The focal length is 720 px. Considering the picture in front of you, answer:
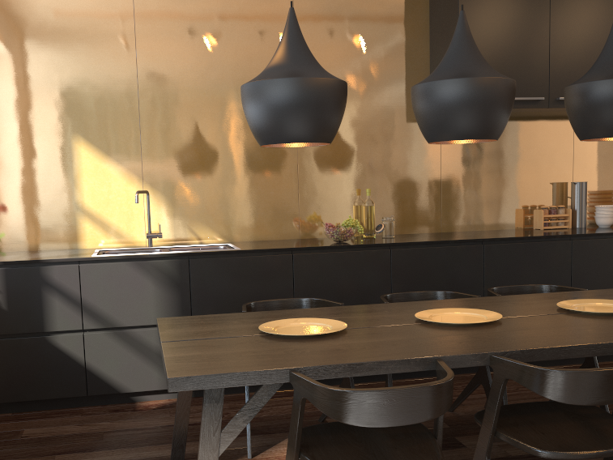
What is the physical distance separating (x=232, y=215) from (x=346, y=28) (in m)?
1.53

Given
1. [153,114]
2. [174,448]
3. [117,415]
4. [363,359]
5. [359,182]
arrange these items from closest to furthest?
[363,359] → [174,448] → [117,415] → [153,114] → [359,182]

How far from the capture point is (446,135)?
9.34ft

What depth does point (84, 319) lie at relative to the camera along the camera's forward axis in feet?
13.4

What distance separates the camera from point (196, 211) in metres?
4.90

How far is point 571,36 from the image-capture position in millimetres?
4969

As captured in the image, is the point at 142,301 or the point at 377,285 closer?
the point at 142,301

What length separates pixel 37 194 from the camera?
4652mm

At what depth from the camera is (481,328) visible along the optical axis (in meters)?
2.81

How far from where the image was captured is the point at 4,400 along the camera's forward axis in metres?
4.00

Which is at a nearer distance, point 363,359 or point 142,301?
point 363,359

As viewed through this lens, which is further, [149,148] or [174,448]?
[149,148]

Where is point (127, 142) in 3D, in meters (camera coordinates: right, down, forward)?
(-1.19, -0.58, 4.77)

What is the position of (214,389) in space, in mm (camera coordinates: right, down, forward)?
(-297, 512, 2270)

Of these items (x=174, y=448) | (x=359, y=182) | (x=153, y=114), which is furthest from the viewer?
(x=359, y=182)

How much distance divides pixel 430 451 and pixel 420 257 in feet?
7.74

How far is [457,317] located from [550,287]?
121 centimetres

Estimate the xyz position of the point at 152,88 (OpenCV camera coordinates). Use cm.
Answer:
(-103, -94, 479)

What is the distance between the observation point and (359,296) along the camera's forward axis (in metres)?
4.47

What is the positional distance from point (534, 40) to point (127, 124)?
2.76m

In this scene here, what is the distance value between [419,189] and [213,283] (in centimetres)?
182

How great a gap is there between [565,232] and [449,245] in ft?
2.99

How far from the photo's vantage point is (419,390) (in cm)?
205
